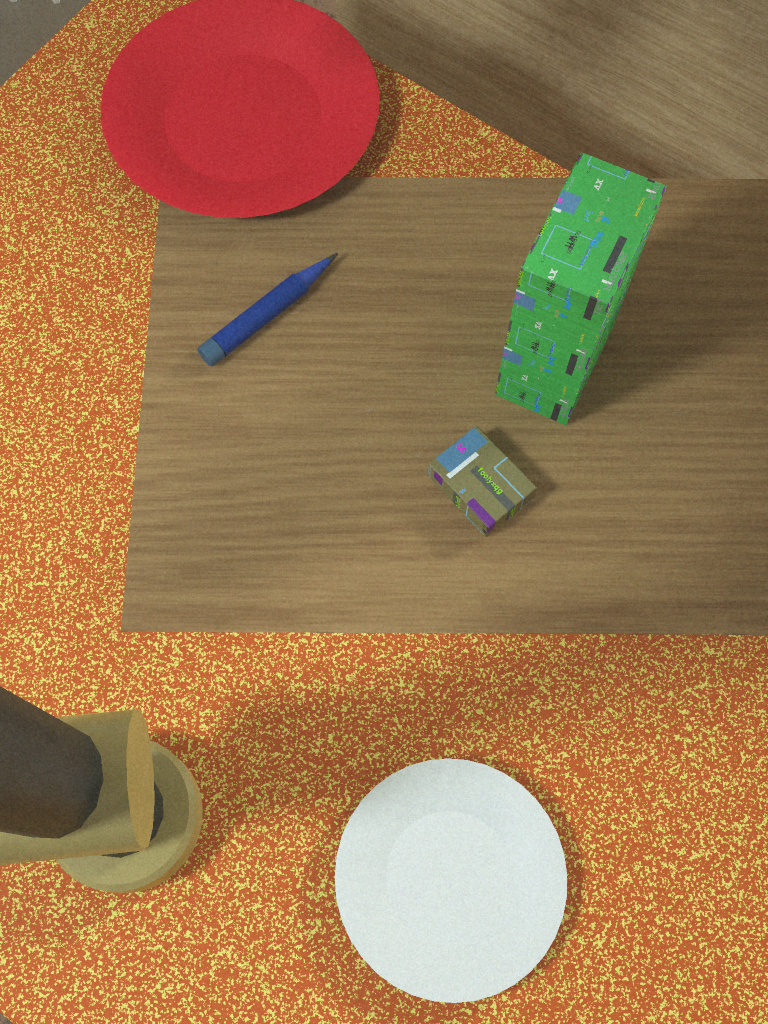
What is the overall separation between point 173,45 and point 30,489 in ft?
1.36

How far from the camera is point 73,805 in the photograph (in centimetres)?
52.6

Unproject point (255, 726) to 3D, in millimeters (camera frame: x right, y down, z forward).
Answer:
(-88, 148, 774)

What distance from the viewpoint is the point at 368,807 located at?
74.0cm

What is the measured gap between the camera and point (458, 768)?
29.50 inches

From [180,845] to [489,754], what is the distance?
8.39 inches

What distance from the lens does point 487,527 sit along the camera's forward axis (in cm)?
80.4

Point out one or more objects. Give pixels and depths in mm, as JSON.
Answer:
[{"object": "box", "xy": [481, 481], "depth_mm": 813}, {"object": "marker", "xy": [261, 313], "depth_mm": 869}]

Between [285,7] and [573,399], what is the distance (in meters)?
0.45

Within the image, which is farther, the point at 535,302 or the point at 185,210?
the point at 185,210

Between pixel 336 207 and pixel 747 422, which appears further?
pixel 336 207

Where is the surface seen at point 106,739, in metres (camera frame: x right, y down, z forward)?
(-0.141, 0.116, 0.573)

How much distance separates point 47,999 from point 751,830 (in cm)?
47.0

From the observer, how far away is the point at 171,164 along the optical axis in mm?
930

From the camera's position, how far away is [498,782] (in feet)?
2.45

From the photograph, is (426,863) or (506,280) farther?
(506,280)

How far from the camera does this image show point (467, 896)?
2.398ft

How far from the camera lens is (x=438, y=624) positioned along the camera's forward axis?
0.80 metres
